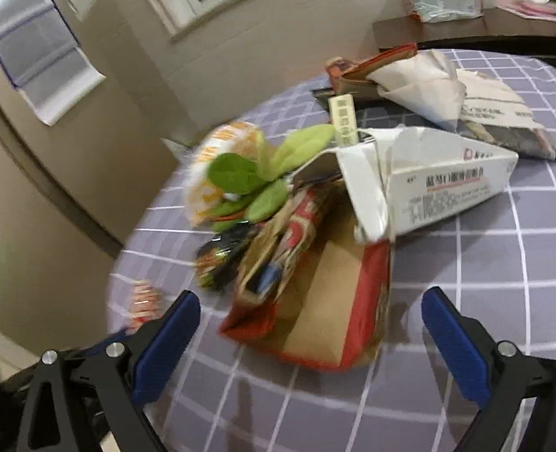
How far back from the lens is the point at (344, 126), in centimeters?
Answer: 21.1 centimeters
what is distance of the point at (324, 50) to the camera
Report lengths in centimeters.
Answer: 90.6 centimeters
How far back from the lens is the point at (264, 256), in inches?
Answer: 4.6 inches
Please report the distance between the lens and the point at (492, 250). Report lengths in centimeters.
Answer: 11.1 centimeters
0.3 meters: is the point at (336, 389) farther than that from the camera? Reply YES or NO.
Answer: NO
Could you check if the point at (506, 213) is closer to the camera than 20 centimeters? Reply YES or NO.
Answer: YES
